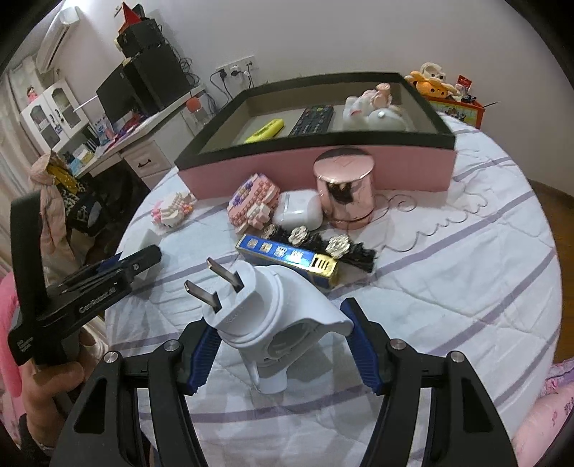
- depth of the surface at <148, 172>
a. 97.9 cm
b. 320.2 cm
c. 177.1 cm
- a.
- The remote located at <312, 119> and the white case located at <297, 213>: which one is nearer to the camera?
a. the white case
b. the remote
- a.
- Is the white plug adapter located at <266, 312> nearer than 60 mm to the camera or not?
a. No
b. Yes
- a.
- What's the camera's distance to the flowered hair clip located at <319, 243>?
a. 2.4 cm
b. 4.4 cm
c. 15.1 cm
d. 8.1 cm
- c.
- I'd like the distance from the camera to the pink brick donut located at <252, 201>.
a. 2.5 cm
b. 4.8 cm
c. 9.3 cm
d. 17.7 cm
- d.
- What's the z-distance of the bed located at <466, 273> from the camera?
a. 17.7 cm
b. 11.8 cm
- b.
